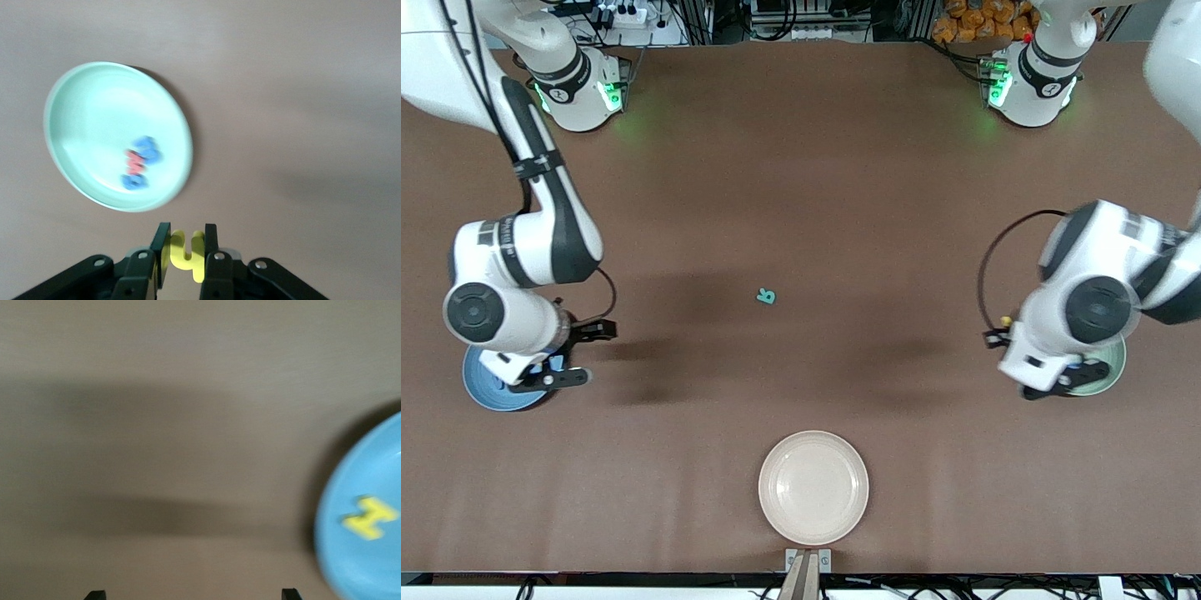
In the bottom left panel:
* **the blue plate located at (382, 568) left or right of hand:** right
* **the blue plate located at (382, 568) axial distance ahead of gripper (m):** 0.099
